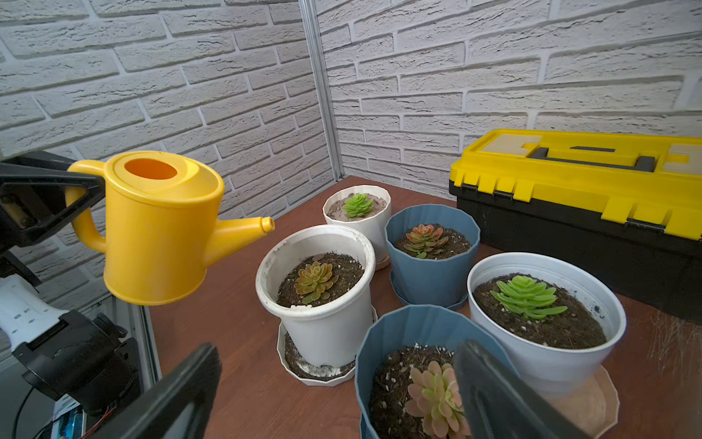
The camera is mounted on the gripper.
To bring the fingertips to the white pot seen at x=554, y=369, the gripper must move 195 mm to the right, 129 mm down and 81 mm forward.
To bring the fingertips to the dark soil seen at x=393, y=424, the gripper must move 50 mm to the right, 175 mm down and 61 mm forward.
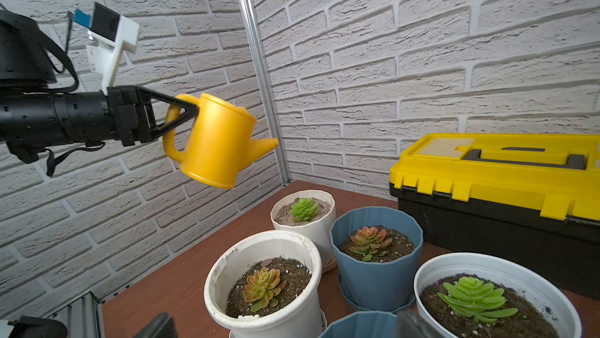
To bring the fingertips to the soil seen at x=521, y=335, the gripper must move 234 mm to the right, 132 mm down and 86 mm forward.
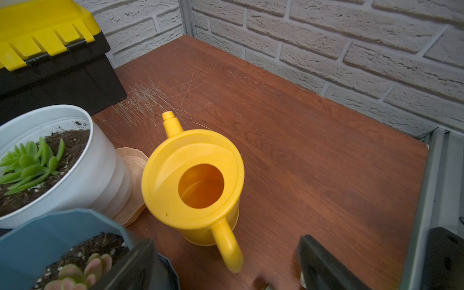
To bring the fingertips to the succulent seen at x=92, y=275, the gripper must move 116 mm to the left, 64 mm down and 16 mm forward.
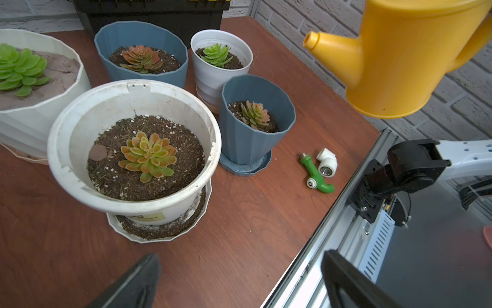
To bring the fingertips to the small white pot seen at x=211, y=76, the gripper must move 63 mm to the left, 70 mm up and 320 mm forward.
